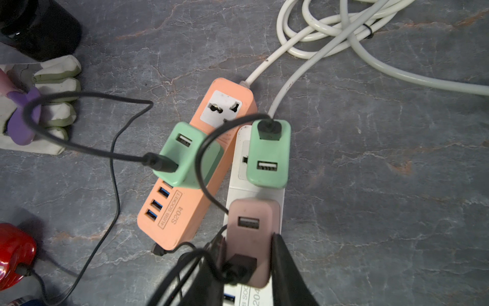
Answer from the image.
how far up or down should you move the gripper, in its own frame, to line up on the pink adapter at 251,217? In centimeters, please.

up 1.7

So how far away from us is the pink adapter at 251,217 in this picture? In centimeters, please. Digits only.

9.0

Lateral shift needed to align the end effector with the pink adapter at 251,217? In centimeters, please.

right 0.2

